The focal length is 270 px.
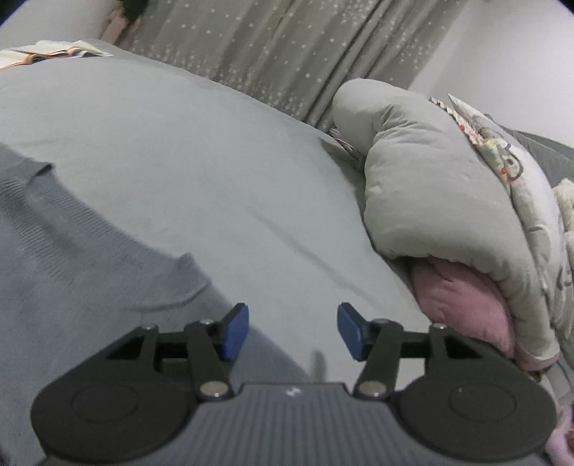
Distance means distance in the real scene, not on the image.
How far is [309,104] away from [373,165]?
170.1cm

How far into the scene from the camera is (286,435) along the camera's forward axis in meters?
0.041

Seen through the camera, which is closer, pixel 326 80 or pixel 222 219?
pixel 222 219

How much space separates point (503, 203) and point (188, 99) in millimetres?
688

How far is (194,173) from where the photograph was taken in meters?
0.292

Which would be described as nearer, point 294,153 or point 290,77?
point 294,153

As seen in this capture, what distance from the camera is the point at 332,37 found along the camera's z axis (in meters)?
1.556

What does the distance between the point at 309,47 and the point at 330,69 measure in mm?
236

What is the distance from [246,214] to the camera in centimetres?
28.1

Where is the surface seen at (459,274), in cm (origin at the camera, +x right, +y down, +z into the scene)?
(21.9, 3.6, 30.4)

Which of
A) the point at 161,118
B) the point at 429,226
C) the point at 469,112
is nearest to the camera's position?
the point at 429,226

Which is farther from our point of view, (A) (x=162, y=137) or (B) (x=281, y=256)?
(A) (x=162, y=137)

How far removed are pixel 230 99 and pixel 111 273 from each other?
0.795 metres

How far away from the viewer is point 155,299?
0.145 m

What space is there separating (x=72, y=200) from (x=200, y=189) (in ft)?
0.457

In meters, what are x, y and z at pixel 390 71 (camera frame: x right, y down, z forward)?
(0.798, -1.447, 1.747)

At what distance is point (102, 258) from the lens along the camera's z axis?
14.3cm

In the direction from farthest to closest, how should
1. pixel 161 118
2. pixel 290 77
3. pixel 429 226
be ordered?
pixel 290 77 > pixel 161 118 > pixel 429 226

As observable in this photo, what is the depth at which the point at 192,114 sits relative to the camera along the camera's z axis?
0.462 m

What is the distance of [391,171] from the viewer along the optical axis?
0.407 m

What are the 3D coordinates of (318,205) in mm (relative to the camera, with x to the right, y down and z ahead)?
(37, -63, 402)

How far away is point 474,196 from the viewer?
0.308 metres

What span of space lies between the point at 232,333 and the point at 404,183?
0.360 m
